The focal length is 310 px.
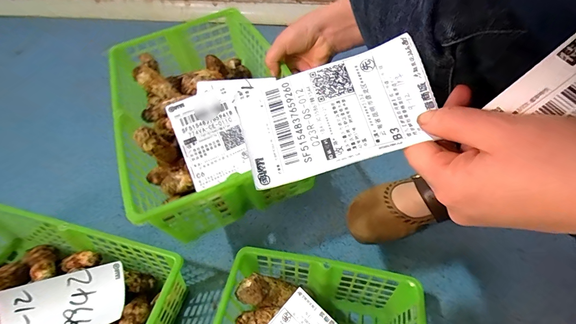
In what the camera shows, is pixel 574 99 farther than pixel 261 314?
No

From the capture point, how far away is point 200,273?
0.472 metres

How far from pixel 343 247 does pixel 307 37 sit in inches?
12.31

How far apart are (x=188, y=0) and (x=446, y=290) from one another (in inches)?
41.24

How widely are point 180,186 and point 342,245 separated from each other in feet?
0.889

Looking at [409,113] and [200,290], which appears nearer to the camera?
[409,113]

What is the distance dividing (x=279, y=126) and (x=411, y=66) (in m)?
0.099

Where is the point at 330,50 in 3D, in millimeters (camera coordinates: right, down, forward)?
(54, -141, 396)

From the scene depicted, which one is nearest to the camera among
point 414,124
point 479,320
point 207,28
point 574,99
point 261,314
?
point 574,99

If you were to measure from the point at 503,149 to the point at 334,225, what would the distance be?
1.233ft

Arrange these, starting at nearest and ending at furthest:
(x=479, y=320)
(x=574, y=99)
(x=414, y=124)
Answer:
(x=574, y=99) → (x=414, y=124) → (x=479, y=320)

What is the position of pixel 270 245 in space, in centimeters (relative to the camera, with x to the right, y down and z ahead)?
(-2.9, 13.3, 49.9)

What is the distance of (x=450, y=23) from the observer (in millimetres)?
181

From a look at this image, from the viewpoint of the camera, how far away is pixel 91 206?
0.573 meters

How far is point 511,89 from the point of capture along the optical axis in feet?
0.549

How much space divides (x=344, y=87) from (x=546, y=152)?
118 mm

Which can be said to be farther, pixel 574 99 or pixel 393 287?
pixel 393 287

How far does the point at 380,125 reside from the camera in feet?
0.674

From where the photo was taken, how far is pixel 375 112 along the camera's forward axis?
20.9cm

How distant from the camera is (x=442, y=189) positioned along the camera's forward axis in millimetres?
174

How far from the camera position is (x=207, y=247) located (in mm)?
496

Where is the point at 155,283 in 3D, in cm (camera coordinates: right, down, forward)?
(-19.0, 17.4, 44.7)

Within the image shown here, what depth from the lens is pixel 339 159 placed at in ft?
0.664
